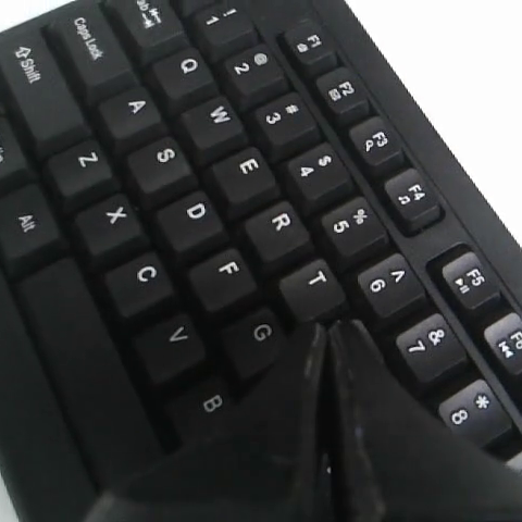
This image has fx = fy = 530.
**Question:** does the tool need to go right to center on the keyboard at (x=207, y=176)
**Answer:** No.

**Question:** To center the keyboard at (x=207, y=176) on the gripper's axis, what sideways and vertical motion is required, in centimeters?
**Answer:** It's 3.2 cm to the left and 3.8 cm up.

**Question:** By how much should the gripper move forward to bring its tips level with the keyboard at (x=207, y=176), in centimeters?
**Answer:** Roughly 4.7 cm ahead of the tips.

